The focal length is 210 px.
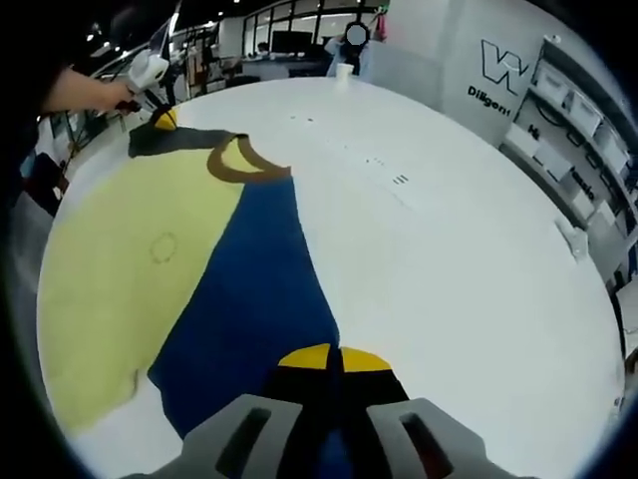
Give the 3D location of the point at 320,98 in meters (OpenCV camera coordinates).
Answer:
(-0.026, -0.373, 0.425)

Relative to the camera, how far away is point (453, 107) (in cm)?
159.8

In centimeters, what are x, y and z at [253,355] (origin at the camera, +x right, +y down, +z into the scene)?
(-4.5, 6.2, 10.7)

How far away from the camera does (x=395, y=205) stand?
8.12 inches

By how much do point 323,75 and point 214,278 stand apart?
2.393 m

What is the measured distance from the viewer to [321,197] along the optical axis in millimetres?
198

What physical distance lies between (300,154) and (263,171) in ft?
0.198

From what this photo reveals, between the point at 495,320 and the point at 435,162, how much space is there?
0.253 metres

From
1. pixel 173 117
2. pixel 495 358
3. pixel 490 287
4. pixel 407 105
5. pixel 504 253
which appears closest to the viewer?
pixel 495 358

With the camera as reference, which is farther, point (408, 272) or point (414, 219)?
point (414, 219)

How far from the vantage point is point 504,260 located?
0.186 m

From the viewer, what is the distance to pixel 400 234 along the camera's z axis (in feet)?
0.601

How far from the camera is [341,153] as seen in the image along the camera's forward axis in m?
0.256

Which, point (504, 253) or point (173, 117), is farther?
point (173, 117)

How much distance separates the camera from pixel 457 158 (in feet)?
1.065

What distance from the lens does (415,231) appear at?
0.189m

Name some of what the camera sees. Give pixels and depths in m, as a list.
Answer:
- paper cup (344, 70): 0.600 m
- blue panel (254, 299): 0.128 m
- bare table (469, 259): 0.178 m

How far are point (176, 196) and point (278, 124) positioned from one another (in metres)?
0.208
